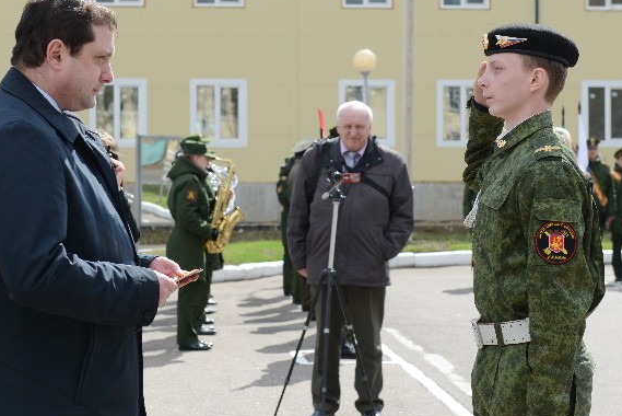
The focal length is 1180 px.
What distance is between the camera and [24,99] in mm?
3249

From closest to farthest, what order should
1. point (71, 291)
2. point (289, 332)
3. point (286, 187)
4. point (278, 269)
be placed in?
1. point (71, 291)
2. point (289, 332)
3. point (286, 187)
4. point (278, 269)

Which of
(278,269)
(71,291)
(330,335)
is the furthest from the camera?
(278,269)

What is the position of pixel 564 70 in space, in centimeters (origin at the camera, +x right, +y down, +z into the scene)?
(82, -44, 381)

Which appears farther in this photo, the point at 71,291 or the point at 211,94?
the point at 211,94

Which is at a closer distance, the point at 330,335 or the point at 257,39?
the point at 330,335

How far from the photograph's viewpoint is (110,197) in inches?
135

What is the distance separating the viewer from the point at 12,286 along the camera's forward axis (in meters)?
3.01

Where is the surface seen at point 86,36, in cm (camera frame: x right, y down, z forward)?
(-63, -48, 329)

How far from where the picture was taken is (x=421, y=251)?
22854 millimetres

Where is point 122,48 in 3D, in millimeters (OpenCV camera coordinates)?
(-4771, -4037, 29744)

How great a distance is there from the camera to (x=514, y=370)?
361cm

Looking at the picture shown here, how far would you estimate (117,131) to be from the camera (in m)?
30.3

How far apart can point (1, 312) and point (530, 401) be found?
1.55 m

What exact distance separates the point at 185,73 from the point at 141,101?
51.9 inches

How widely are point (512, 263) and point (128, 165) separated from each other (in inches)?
1050

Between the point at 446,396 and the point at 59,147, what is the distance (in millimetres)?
6036

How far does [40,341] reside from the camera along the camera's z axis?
3.13 metres

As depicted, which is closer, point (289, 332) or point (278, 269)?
point (289, 332)

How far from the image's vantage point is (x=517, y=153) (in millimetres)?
3710

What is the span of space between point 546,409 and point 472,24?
28.3 m

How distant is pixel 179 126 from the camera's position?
30.3m

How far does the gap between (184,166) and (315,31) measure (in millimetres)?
19063
